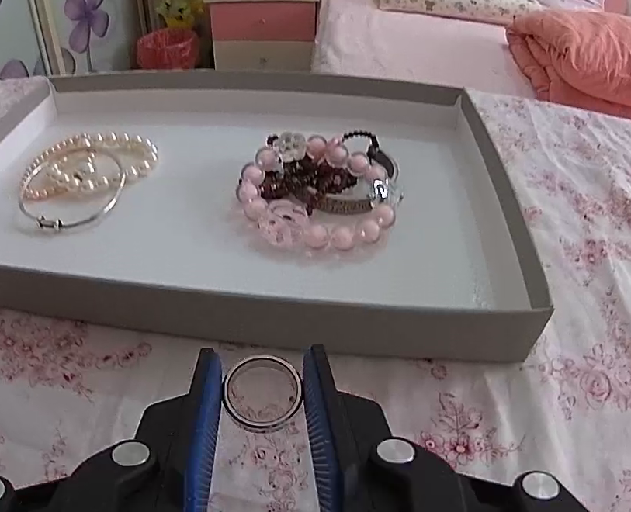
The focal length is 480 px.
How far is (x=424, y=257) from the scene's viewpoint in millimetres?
236

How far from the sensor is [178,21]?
1.880 meters

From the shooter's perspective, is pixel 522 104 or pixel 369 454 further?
pixel 522 104

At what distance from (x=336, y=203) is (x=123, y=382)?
0.141m

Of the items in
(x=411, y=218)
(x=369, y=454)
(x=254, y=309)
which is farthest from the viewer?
(x=411, y=218)

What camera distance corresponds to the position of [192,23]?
1.882 m

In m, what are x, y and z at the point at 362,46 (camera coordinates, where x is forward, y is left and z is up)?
(1.273, -0.143, 0.592)

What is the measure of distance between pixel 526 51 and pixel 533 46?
29 millimetres

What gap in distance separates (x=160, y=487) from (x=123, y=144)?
273 mm

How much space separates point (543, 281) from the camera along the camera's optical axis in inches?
7.15

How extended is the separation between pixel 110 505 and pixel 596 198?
326mm

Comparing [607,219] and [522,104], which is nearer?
[607,219]

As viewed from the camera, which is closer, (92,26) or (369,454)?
(369,454)

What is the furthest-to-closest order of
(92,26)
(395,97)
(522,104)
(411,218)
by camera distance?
(92,26), (522,104), (395,97), (411,218)

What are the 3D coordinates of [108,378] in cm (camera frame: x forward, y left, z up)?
(17.9, 8.4, -5.1)

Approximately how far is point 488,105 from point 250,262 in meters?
0.266

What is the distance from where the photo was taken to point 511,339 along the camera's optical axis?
7.04 inches

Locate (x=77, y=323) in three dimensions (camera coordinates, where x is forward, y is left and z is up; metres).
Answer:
(0.198, 0.108, -0.032)

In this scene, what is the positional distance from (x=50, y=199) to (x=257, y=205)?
134 mm

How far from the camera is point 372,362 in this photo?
0.192m

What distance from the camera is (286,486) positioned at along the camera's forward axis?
6.02 inches

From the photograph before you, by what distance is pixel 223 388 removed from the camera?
11.8 centimetres

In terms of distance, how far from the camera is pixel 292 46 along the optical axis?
181.5 cm
